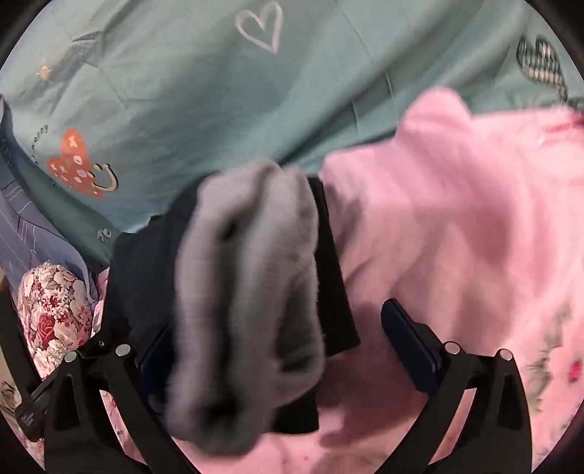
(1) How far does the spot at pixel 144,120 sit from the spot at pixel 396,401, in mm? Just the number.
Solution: 309
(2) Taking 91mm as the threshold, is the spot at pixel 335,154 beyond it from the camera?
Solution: Yes.
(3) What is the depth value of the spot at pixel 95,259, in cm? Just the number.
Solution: 31
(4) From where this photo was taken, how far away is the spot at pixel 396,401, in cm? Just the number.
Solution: 8
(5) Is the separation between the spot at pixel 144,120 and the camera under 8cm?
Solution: No.
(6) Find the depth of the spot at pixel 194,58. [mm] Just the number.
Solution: 141
